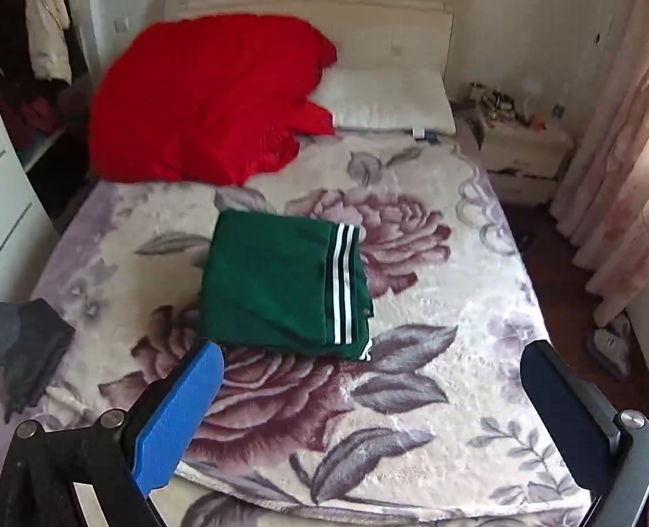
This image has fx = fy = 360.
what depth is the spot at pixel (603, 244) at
119.9 cm

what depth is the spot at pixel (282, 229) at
64.7 cm

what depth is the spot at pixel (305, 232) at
64.7 cm

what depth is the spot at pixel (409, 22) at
118.1 cm

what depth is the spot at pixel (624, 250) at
105.2 cm

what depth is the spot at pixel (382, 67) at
131.9 cm

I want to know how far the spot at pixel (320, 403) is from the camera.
59.8 cm

